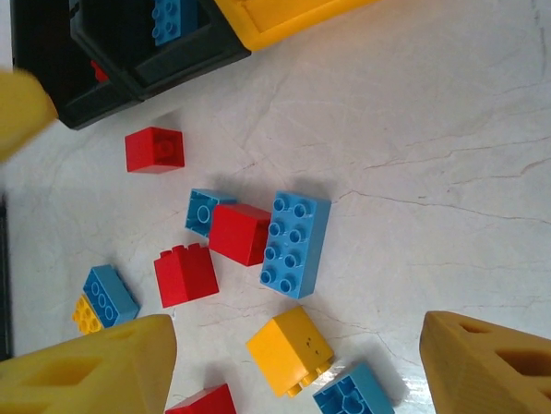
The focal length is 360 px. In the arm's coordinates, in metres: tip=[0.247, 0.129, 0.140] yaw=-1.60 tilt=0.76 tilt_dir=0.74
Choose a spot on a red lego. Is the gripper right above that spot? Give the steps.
Red lego: pixel (154, 151)
Spot straight below the gripper: (425, 269)
Error right in the picture ≈ -0.201 m
Error up in the picture ≈ 0.085 m
Picture right, in the arm's axes = (cos(yaw), sin(yaw)) = (cos(-1.60), sin(-1.60)) = (-0.029, -1.000)
Picture up, in the arm's axes = (-sin(yaw), cos(yaw)) = (1.000, -0.029)
Move = error right × picture right + error up × picture up = -0.201 × (-0.029, -1.000) + 0.085 × (1.000, -0.029) = (0.091, 0.199) m
Target = tip + move = (0.247, 0.129) + (0.091, 0.199) = (0.338, 0.328) m
Distance to move = √(0.091² + 0.199²) = 0.219 m
Lined up (within 0.02 m)? 0.219 ≥ 0.02, so no
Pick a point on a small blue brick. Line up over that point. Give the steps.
Small blue brick: pixel (113, 305)
Spot straight below the gripper: (425, 269)
Error right in the picture ≈ -0.277 m
Error up in the picture ≈ -0.050 m
Picture right, in the arm's axes = (cos(yaw), sin(yaw)) = (cos(-1.60), sin(-1.60)) = (-0.029, -1.000)
Picture up, in the arm's axes = (-sin(yaw), cos(yaw)) = (1.000, -0.029)
Move = error right × picture right + error up × picture up = -0.277 × (-0.029, -1.000) + (-0.050) × (1.000, -0.029) = (-0.042, 0.278) m
Target = tip + move = (0.247, 0.129) + (-0.042, 0.278) = (0.205, 0.407) m
Distance to move = √((-0.042)² + 0.278²) = 0.281 m
Lined up already (within 0.02 m)? 0.281 ≥ 0.02, so no
